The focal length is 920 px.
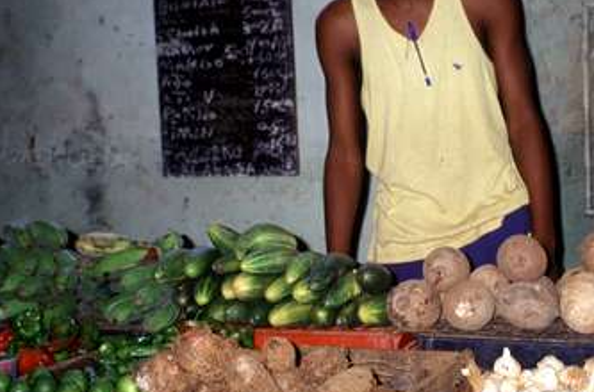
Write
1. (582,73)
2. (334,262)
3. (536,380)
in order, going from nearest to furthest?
1. (536,380)
2. (334,262)
3. (582,73)

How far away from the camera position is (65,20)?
6.91m

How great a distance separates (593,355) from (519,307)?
0.88 ft

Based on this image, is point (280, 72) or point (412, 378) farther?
point (280, 72)

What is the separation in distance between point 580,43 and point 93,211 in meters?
3.70

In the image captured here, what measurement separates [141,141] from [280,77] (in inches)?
46.8

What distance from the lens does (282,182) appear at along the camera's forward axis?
6.51m

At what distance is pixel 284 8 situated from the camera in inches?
249

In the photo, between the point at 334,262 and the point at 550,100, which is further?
the point at 550,100

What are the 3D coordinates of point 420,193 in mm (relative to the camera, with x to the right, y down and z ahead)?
(548, -12, 4087)

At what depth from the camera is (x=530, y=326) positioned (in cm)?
295

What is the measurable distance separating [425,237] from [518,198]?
440mm

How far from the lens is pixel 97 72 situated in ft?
22.6

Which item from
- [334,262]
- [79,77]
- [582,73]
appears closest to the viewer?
[334,262]

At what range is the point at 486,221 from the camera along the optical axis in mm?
3954

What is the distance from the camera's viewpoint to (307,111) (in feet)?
20.9

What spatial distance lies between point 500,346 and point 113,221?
448cm

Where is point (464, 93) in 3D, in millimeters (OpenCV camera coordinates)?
(727, -444, 3952)

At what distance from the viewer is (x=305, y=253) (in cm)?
358

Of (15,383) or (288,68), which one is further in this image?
(288,68)

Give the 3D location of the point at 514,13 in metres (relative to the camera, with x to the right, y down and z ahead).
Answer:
(0.94, -0.79, 3.90)

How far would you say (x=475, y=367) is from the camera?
2866 mm

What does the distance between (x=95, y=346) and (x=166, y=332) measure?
396mm
